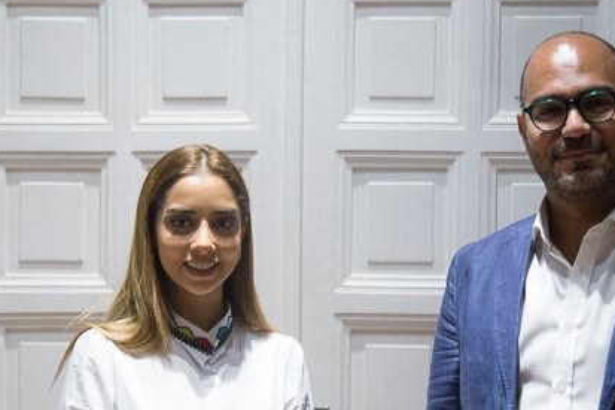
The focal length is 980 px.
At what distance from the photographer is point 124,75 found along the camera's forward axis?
8.14 ft

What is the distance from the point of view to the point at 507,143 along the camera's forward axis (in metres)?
2.42

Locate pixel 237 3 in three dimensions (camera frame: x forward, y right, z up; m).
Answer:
(2.47, -0.17, 0.50)

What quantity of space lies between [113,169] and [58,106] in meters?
0.21

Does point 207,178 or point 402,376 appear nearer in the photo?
point 207,178

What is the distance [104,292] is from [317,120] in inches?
27.1

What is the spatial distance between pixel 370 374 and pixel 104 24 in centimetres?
110

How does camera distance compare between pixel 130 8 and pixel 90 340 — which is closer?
pixel 90 340

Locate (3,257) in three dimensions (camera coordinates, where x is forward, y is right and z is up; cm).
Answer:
(250, -77, -13)

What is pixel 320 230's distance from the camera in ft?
8.01

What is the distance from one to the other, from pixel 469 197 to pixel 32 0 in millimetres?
1200

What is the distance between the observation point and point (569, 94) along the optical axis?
162cm

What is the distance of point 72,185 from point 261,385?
904mm

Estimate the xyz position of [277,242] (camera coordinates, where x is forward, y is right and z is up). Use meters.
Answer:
(2.46, -0.07, -0.09)

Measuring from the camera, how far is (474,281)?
1.75 m

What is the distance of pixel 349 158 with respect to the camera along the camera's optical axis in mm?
2449

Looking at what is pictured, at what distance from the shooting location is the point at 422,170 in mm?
2451

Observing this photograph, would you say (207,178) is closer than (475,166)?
Yes

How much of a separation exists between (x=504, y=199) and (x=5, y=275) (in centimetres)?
127

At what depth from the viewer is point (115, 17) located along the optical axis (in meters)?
2.48

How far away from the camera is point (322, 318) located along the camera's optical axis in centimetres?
245
